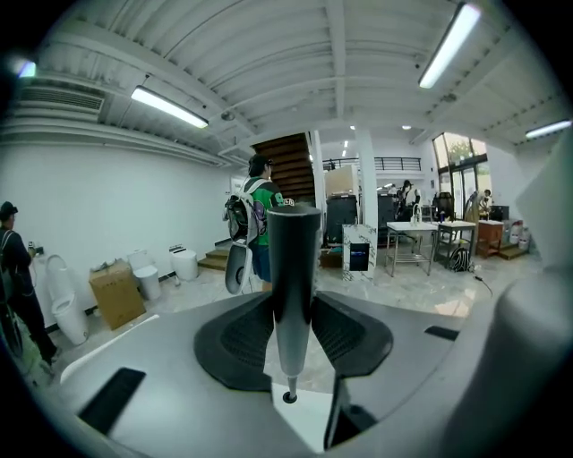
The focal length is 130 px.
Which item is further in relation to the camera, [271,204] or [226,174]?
[226,174]

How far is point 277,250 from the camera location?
69 millimetres

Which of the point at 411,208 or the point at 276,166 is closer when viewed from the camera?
the point at 411,208

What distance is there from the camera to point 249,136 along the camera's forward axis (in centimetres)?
259.2

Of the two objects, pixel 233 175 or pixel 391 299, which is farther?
pixel 233 175

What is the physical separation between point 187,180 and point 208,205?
0.833 metres

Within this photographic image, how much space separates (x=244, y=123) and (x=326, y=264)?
2.975m

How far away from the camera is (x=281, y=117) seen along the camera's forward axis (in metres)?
2.122

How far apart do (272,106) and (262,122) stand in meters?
0.484

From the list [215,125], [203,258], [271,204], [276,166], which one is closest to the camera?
[271,204]

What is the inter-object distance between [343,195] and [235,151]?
9.308 ft

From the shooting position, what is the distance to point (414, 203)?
7.609 ft

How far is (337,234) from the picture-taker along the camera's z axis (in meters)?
2.517

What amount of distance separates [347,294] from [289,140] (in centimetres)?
319.0

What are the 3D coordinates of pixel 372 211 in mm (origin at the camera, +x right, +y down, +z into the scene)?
(1366, -269, 2029)

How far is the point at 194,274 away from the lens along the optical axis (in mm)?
2165

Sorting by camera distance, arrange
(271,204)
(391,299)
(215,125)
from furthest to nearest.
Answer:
(215,125) → (391,299) → (271,204)

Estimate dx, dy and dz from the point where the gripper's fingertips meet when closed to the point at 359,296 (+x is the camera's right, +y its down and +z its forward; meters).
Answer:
(0.860, 0.817, 1.374)

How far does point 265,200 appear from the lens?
1.044m

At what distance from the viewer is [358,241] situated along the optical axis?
177.0cm

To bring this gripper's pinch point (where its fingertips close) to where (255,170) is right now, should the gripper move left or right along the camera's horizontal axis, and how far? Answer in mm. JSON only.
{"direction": "left", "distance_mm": 317}

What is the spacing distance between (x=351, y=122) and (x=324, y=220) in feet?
6.378

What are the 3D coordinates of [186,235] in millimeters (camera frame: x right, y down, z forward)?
(-2311, 179, 2568)

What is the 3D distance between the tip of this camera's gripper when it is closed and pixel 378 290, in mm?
1995

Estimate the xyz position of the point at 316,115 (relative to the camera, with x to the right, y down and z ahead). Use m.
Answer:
(0.487, -2.105, 2.078)

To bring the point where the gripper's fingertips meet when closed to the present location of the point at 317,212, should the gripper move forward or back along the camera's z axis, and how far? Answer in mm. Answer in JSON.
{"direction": "back", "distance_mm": 44}

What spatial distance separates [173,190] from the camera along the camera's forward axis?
2.228 metres
